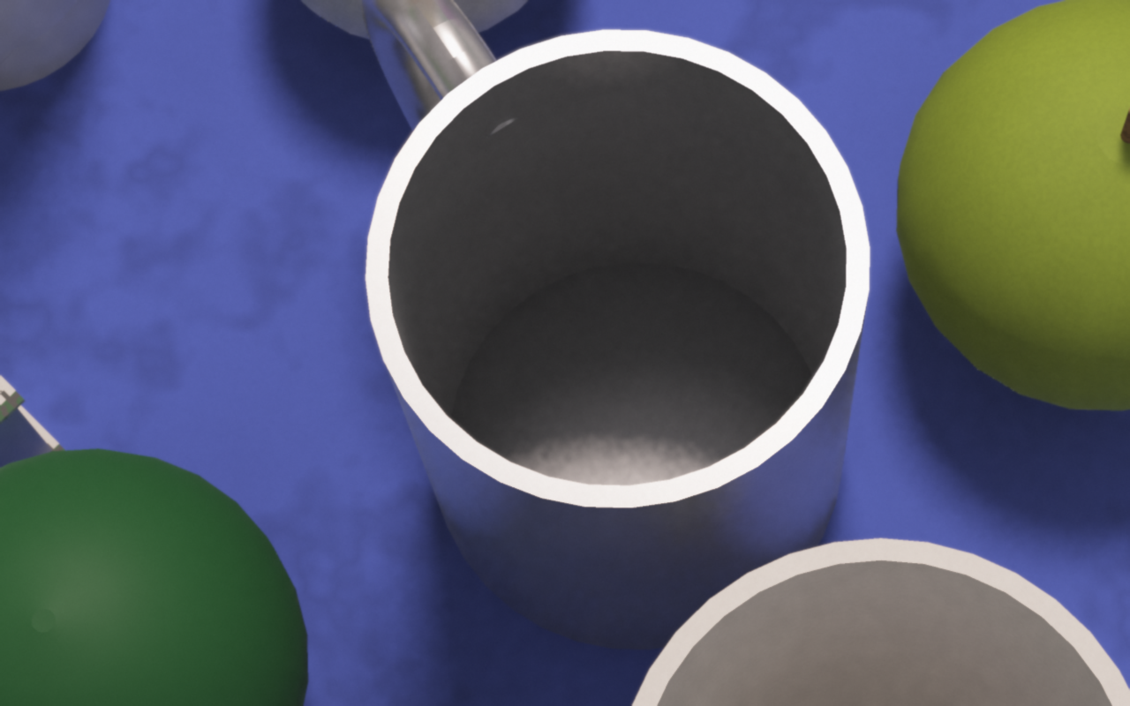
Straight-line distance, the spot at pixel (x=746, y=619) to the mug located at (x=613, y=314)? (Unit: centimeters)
10.6
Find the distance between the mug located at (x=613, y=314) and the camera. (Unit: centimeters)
50.4
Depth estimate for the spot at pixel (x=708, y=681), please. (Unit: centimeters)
41.8
